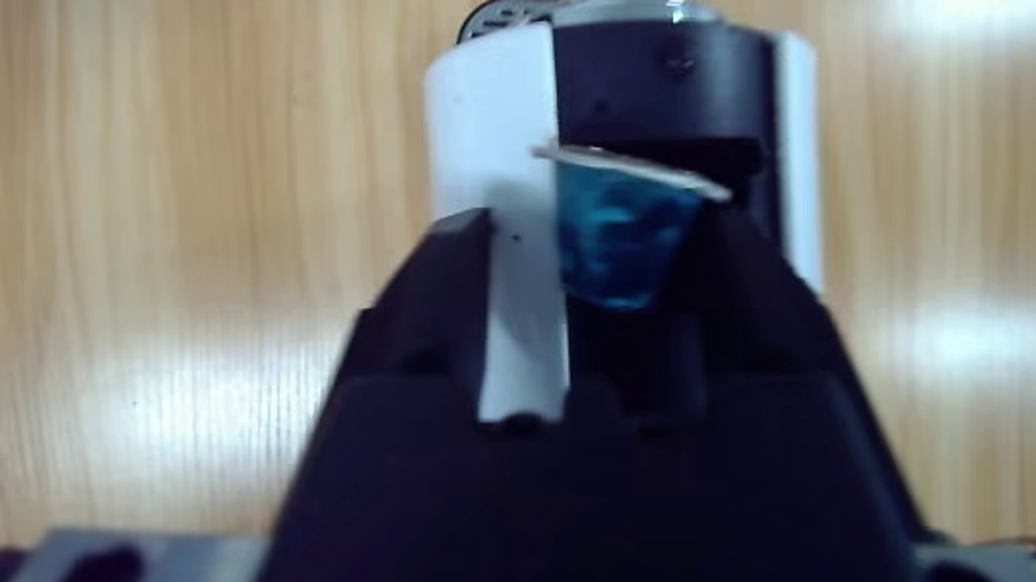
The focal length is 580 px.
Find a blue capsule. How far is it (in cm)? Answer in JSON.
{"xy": [615, 235], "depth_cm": 11.3}
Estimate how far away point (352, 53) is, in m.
0.30
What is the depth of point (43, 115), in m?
0.27
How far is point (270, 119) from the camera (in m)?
0.30
